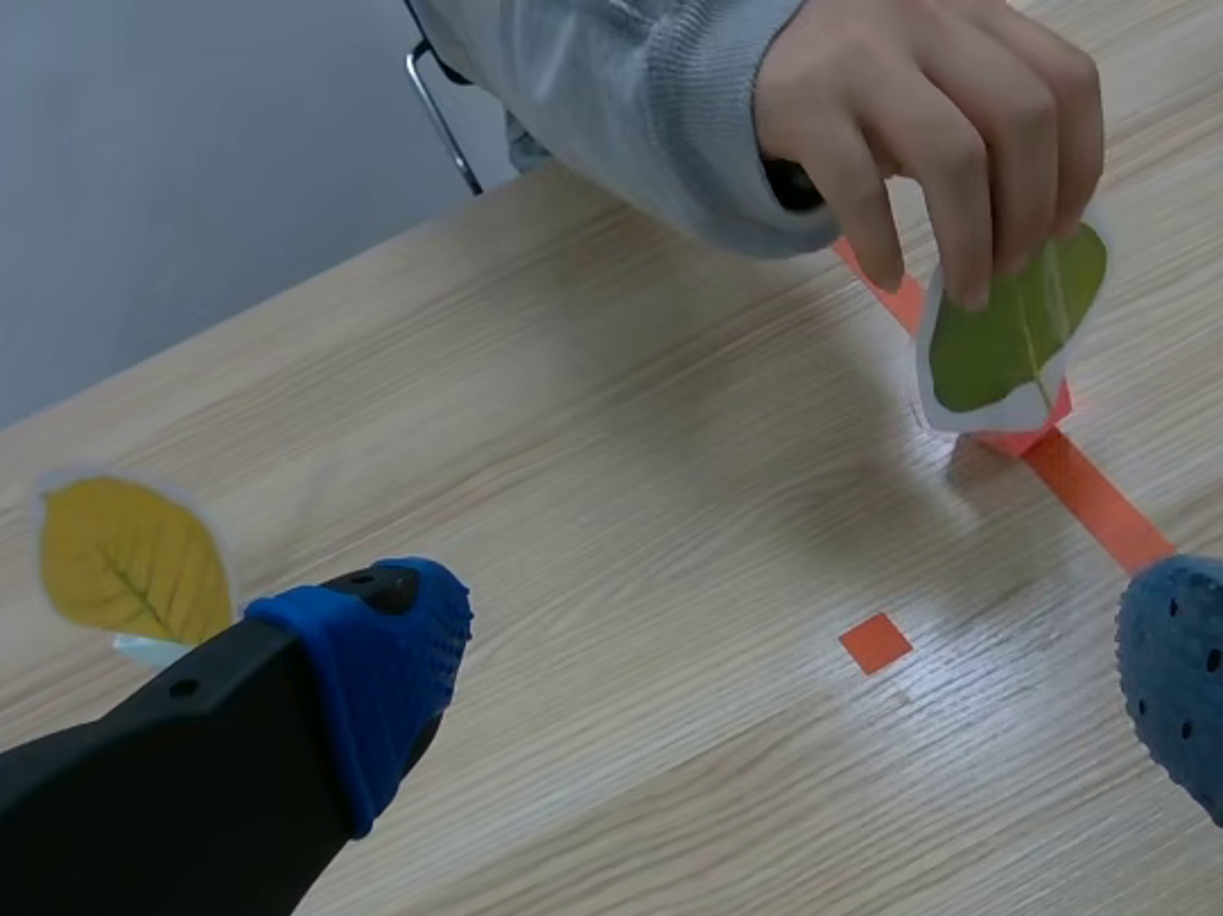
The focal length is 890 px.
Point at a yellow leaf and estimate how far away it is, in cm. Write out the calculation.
Pixel: (132, 564)
Edge pixels: (124, 631), (149, 489)
Apparent size = √((149 - 124)² + (631 - 489)²) = 144 px
True size ≈ 5.8 cm
Depth = focal length · true size / apparent size = 890 · 5.8 / 144 = 35.8 cm
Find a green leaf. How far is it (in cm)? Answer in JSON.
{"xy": [991, 351], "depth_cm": 30.4}
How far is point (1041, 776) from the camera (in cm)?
29.2
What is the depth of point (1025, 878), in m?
0.277
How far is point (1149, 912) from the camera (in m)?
0.264
